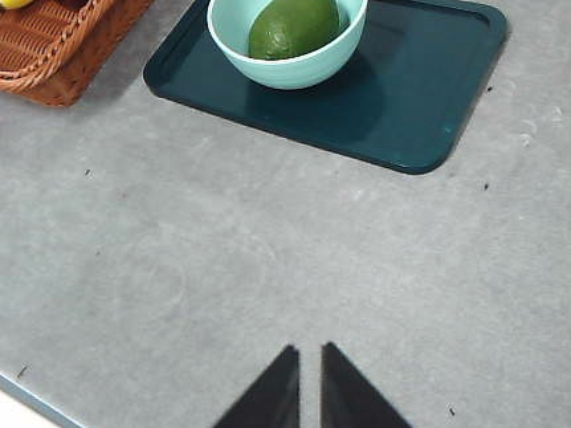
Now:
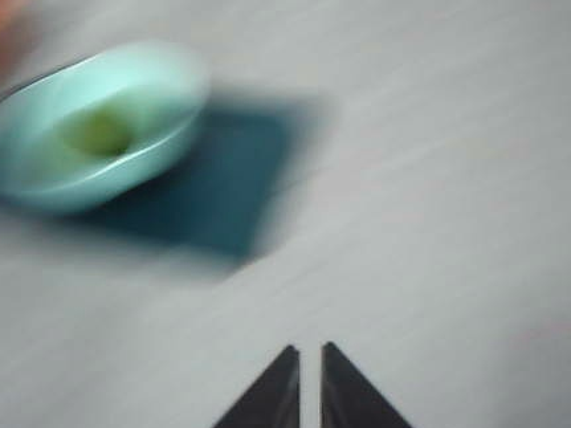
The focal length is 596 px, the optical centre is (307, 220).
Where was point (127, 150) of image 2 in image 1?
[317, 43]
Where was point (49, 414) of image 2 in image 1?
[234, 284]
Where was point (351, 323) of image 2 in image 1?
[532, 246]
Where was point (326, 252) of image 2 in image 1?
[513, 169]
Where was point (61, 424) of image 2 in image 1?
[244, 295]
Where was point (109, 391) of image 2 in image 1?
[287, 273]
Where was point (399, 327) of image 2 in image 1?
out of view
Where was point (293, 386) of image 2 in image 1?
on the gripper
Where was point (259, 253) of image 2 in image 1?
[440, 163]
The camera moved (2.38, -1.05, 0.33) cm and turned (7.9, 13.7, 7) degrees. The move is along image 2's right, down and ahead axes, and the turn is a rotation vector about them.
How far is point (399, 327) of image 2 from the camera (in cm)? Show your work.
In image 1: out of view, so can't triangulate
Estimated depth ≈ 38.8 cm
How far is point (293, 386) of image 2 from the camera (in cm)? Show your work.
In image 1: it moves with the camera, so can't triangulate
Estimated depth ≈ 10.3 cm
